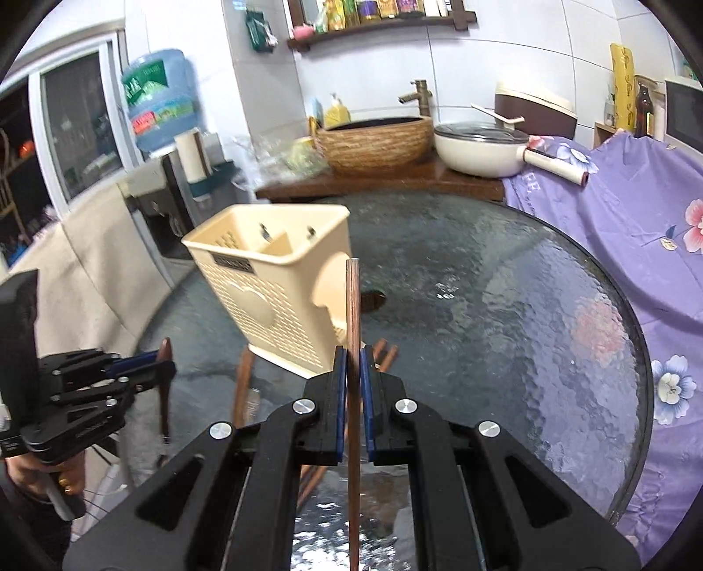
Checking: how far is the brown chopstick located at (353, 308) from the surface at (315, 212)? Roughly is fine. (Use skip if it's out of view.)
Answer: About 11 centimetres
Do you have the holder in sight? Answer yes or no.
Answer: Yes
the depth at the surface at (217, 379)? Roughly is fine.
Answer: About 28 centimetres
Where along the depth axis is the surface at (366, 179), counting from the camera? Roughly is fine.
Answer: About 72 centimetres
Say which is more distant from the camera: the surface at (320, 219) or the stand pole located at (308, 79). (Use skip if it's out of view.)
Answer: skip
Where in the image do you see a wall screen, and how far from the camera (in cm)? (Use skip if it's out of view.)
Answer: skip
